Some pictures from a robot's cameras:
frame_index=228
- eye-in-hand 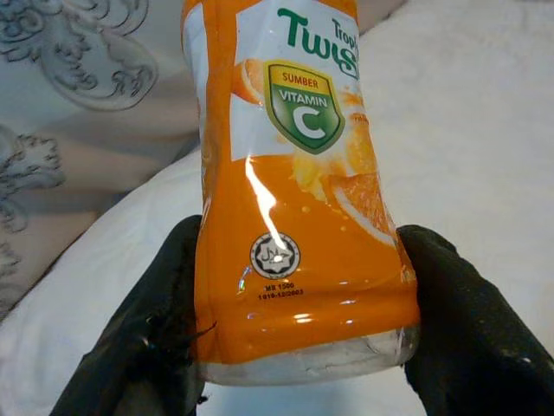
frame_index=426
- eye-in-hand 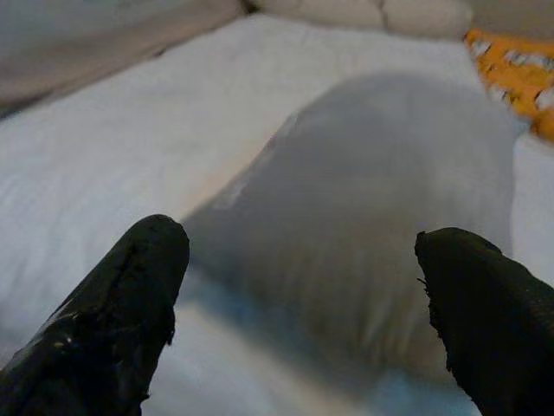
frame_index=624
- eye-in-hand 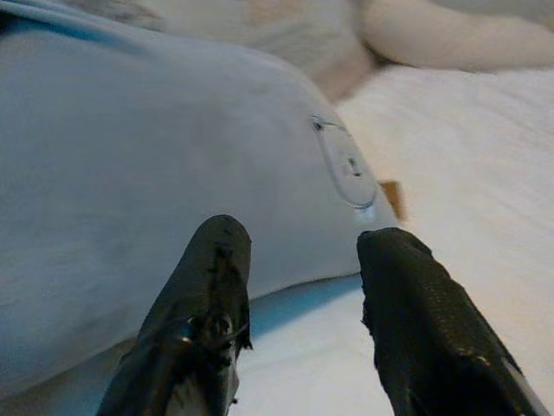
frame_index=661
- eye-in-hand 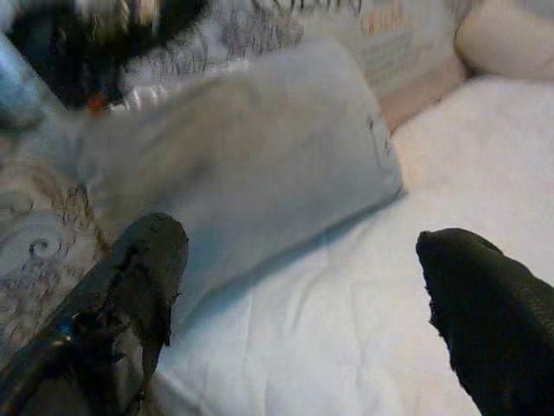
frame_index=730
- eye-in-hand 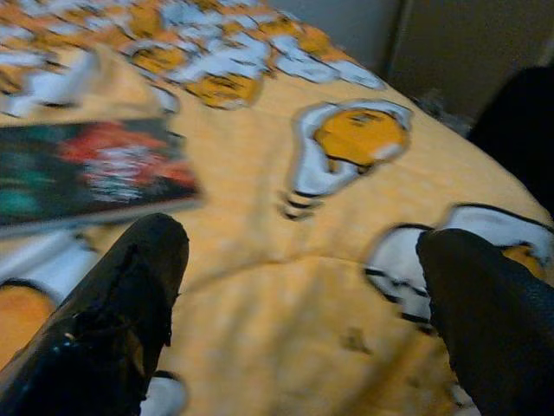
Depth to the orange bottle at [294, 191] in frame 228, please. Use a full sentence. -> The camera depth at the orange bottle at [294, 191] in frame 228 is 0.07 m.
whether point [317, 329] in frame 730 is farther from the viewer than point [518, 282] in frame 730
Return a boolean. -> true
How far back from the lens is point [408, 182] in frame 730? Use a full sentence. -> Looking through the camera, point [408, 182] in frame 730 is about 0.38 m away.
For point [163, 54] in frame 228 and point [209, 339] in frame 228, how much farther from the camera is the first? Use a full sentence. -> The range offset of point [163, 54] in frame 228 beyond point [209, 339] in frame 228 is 0.30 m.
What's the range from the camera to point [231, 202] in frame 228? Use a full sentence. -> Measured from the camera, point [231, 202] in frame 228 is 0.07 m away.
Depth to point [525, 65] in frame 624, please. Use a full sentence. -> The camera depth at point [525, 65] in frame 624 is 0.84 m.
